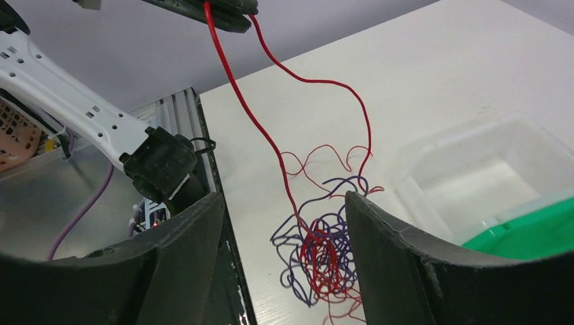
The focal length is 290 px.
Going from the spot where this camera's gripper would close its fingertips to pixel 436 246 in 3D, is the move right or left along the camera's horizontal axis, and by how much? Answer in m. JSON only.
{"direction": "right", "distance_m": 0.042}

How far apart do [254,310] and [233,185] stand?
7.83 inches

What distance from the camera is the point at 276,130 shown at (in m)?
0.549

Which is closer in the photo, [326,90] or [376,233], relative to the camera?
[376,233]

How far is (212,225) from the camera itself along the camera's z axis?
0.127 meters

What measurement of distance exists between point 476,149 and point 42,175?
0.800 m

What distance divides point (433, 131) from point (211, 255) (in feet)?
1.487

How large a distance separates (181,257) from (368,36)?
687mm

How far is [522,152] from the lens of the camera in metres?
0.382

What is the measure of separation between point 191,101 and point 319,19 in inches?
13.62

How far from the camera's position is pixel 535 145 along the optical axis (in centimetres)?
36.1

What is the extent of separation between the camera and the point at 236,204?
0.472 m

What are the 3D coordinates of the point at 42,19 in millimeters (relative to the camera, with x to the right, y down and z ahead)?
(-422, -249, 504)

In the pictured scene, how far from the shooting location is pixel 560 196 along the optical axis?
0.304m

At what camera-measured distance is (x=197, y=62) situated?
653 mm

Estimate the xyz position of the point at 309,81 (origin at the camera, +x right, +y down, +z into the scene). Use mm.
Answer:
(50, -171, 610)

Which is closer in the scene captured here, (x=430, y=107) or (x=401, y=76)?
(x=430, y=107)

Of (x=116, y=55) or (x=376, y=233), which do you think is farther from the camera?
(x=116, y=55)

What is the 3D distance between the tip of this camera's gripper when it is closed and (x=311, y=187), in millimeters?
315

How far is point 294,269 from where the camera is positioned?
393mm

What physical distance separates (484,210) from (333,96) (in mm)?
317

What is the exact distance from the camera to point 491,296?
0.048 metres

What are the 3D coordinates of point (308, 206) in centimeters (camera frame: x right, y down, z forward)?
(3.4, 6.5, 44.3)

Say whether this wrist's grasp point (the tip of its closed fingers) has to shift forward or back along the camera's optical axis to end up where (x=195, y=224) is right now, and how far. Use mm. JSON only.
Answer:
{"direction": "back", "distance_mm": 47}

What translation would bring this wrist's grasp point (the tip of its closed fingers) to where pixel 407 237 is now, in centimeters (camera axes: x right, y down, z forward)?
(3.8, 0.5, -6.3)

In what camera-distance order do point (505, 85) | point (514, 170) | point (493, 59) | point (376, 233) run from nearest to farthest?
1. point (376, 233)
2. point (514, 170)
3. point (505, 85)
4. point (493, 59)

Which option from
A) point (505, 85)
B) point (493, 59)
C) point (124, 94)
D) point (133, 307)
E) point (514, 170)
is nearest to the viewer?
point (133, 307)
